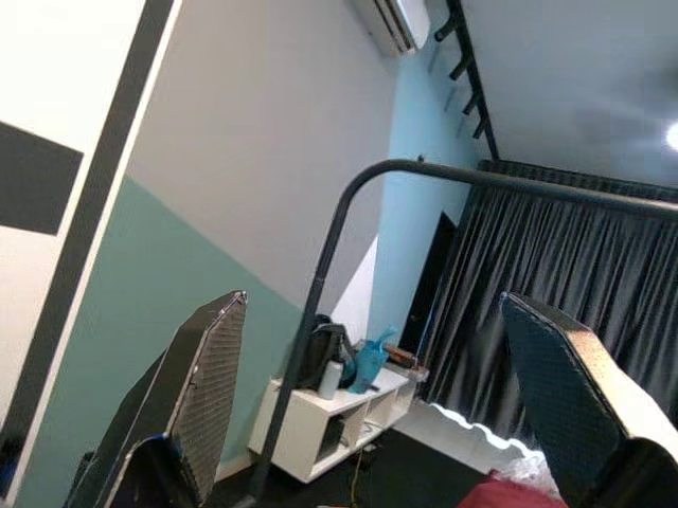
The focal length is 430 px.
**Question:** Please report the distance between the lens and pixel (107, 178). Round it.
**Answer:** 102 cm

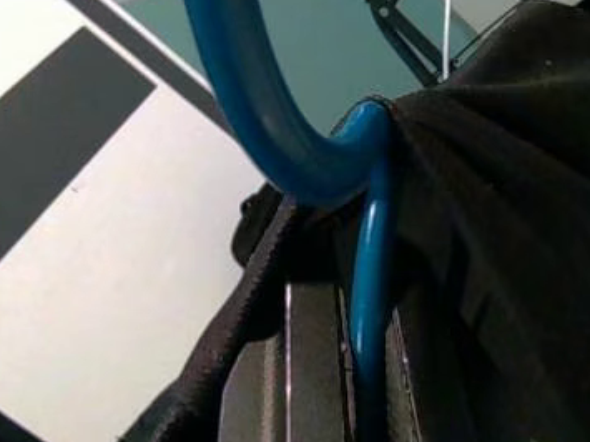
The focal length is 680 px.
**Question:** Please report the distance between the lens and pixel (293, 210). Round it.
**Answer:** 9 cm

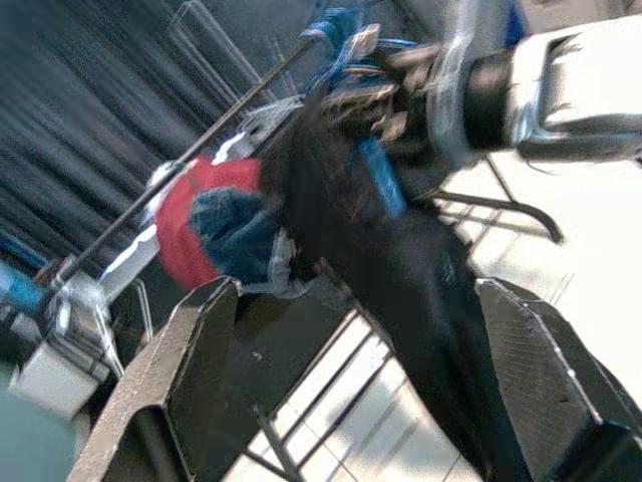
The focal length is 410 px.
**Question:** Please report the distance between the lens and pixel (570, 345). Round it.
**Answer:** 8 cm

